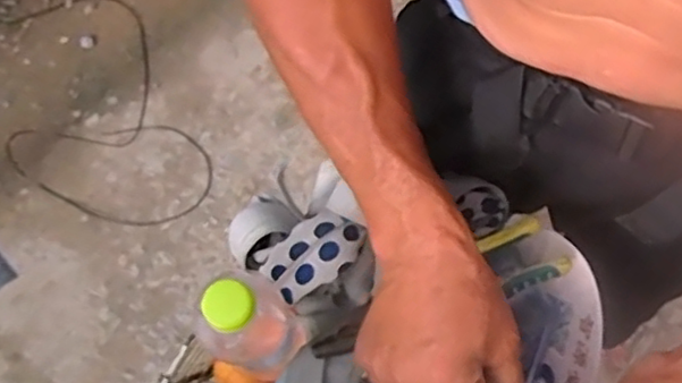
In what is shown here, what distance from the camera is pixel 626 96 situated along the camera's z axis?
383mm

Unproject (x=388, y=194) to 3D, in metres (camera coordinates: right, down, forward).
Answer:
(0.029, 0.002, 0.412)

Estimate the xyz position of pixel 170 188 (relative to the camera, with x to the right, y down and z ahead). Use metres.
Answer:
(-0.363, -0.006, 1.533)

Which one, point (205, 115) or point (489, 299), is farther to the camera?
point (205, 115)

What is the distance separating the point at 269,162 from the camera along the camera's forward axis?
152.5cm

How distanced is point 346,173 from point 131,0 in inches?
59.55

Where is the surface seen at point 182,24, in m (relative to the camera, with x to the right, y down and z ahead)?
(-0.383, -0.408, 1.734)

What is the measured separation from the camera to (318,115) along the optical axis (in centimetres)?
41.9

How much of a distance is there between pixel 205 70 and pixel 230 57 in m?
0.066

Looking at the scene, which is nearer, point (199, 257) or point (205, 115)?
point (199, 257)

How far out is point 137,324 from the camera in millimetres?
1402

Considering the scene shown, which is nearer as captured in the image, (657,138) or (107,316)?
(657,138)

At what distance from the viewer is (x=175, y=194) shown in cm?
152.6

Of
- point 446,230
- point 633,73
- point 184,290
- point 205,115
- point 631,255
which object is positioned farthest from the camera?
point 205,115

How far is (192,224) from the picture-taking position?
1.496m

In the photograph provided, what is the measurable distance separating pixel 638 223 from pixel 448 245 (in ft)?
0.479

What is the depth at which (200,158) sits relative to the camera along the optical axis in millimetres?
1562

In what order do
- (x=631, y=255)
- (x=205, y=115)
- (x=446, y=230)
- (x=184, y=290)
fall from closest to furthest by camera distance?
1. (x=446, y=230)
2. (x=631, y=255)
3. (x=184, y=290)
4. (x=205, y=115)

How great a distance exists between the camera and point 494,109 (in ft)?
1.454

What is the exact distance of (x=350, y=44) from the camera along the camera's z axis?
402mm

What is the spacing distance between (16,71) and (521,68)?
155.9cm

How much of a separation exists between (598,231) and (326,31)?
402mm

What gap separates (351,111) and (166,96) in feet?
4.243
